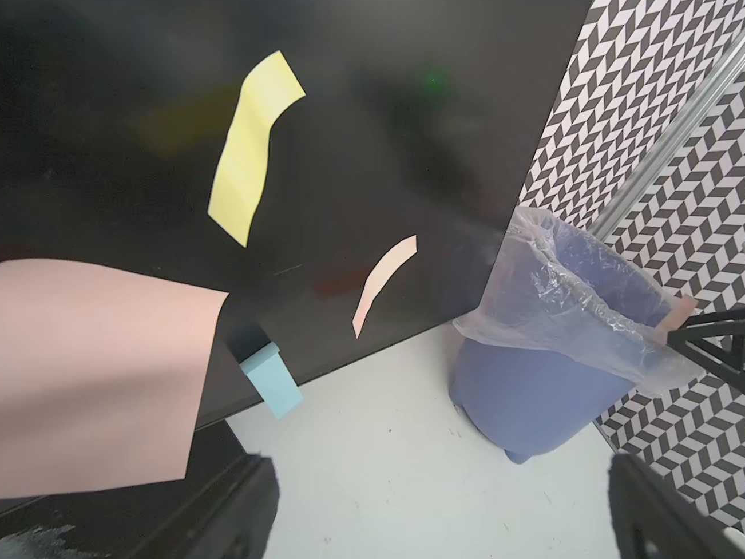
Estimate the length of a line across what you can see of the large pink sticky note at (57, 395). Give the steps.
Actual size: about 8.3 cm
Opposite edges: (35, 495), (87, 264)
Size in pixels = sqrt((87 - 35)^2 + (495 - 264)^2) = 237 px
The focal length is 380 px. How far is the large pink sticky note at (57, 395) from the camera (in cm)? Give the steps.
Distance = focal length * actual size / size in pixels = 380 * 8.3 / 237 = 13.3 cm
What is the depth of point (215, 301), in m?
0.18
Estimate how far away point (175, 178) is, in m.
0.14
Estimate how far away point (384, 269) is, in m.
0.28
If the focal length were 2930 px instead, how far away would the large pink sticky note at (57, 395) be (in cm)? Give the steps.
Distance = focal length * actual size / size in pixels = 2930 * 8.3 / 237 = 102.6 cm
